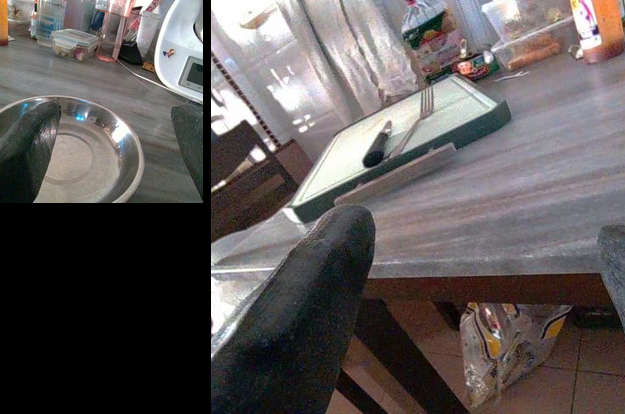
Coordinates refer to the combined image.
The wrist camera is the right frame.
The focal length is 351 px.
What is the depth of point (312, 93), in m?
1.07
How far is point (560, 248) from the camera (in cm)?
18.9
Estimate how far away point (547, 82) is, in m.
0.46
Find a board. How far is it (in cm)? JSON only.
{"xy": [445, 120], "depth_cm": 42.8}
